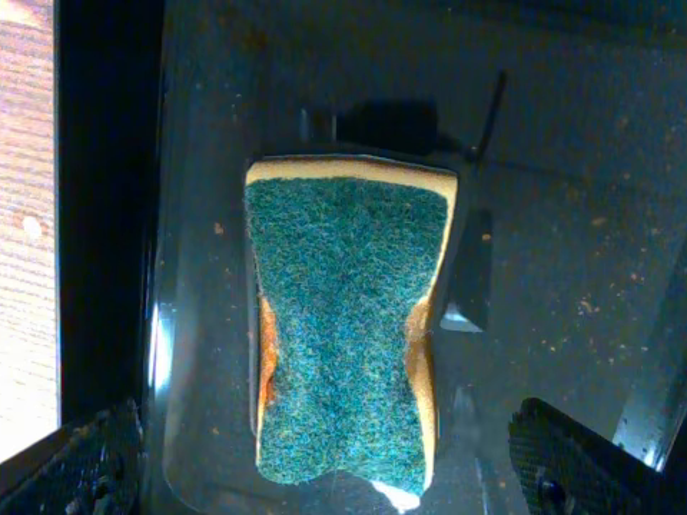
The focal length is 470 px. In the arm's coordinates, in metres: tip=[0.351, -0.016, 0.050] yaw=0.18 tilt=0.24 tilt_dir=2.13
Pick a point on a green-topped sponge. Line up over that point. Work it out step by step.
Green-topped sponge: pixel (344, 329)
Spot straight below the gripper: (331, 361)
Offset right in the picture ≈ 0.003 m
Offset up in the picture ≈ 0.009 m
Picture right, in the arm's axes = (cos(yaw), sin(yaw)) = (cos(0.18), sin(0.18)) = (0.984, 0.179)
Picture up, in the arm's axes = (-sin(yaw), cos(yaw)) = (-0.179, 0.984)
Move = offset right × picture right + offset up × picture up = 0.003 × (0.984, 0.179) + 0.009 × (-0.179, 0.984) = (0.001, 0.009) m
Target = tip + move = (0.351, -0.016) + (0.001, 0.009) = (0.352, -0.007) m
Length of the move = √(0.001² + 0.009²) = 0.009 m
Lined up already (within 0.02 m)? 0.009 < 0.02, so yes
